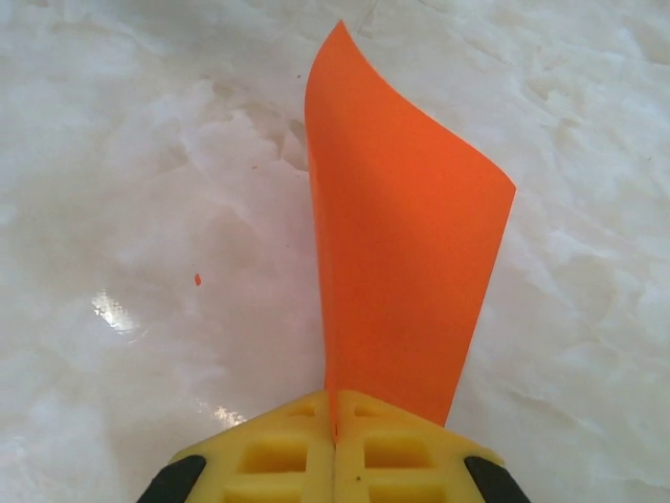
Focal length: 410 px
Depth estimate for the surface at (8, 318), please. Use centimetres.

Estimated at 11.9 cm.

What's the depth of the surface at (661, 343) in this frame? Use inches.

The depth is 5.8 in.

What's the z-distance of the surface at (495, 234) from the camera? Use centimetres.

About 15.7 cm.

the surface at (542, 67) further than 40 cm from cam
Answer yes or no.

no

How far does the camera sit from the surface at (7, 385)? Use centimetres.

Depth: 11.1 cm.

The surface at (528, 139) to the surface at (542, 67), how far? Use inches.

Close to 2.1 in.

